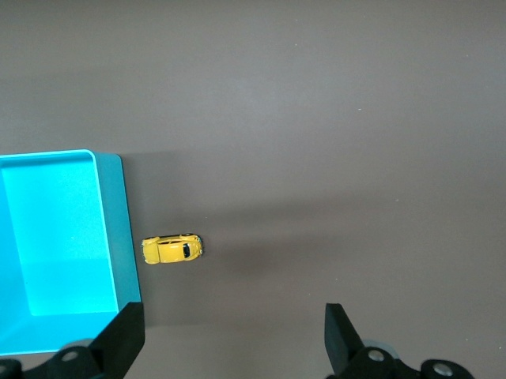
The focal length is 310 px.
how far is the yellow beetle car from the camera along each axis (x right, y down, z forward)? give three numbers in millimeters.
-161, 99, 537
